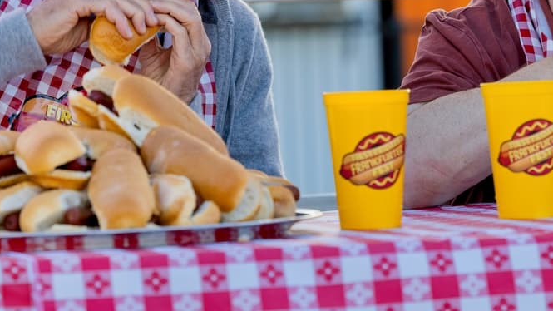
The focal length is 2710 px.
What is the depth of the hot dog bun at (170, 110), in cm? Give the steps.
Opposite edges: (113, 89), (228, 152)
Actual size ≈ 13.5 cm
Size in pixels = √((228 - 113)² + (152 - 89)²) = 131 px
Depth = focal length × actual size / size in pixels = 2710 × 13.5 / 131 = 279.3 cm
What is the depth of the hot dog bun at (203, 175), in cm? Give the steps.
Opposite edges: (144, 139), (246, 195)
Actual size ≈ 11.8 cm
Size in pixels = √((246 - 144)² + (195 - 139)²) = 116 px
Depth = focal length × actual size / size in pixels = 2710 × 11.8 / 116 = 275.7 cm
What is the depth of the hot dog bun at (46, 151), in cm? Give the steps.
Opposite edges: (16, 161), (75, 131)
Actual size ≈ 6.6 cm
Size in pixels = √((75 - 16)² + (161 - 131)²) = 66 px
Depth = focal length × actual size / size in pixels = 2710 × 6.6 / 66 = 271.0 cm
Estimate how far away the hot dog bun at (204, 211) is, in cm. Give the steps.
Opposite edges: (190, 217), (221, 217)
Actual size ≈ 3.1 cm
Size in pixels = 221 - 190 = 31 px
Depth = focal length × actual size / size in pixels = 2710 × 3.1 / 31 = 271.0 cm
